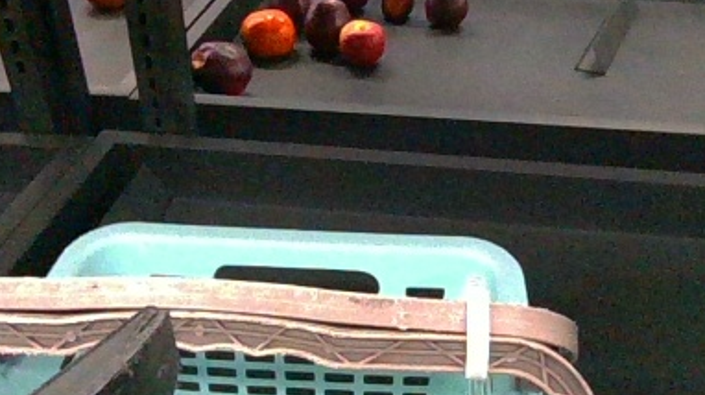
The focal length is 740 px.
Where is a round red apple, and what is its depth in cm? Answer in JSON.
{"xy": [360, 37], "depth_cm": 114.8}
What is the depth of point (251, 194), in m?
0.830
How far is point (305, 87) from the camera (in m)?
1.112
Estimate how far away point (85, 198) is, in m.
0.750
